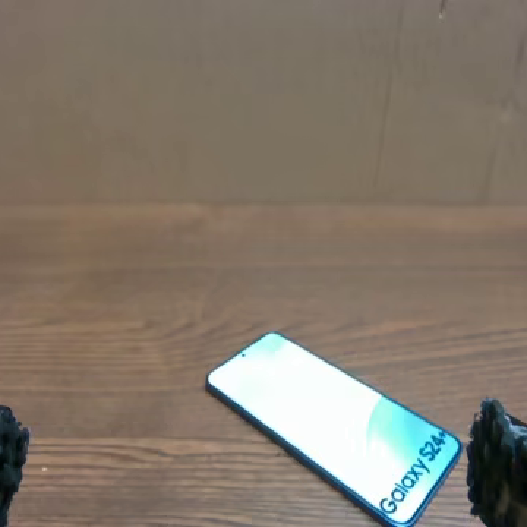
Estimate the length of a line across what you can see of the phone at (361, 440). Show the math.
Physical size ≈ 15.7 cm
Endpoints: (237, 354), (435, 492)
Size in pixels = sqrt((435 - 237)^2 + (492 - 354)^2) = 241 px
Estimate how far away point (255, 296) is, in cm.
43.8
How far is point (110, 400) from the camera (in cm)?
32.8
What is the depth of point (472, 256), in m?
0.500
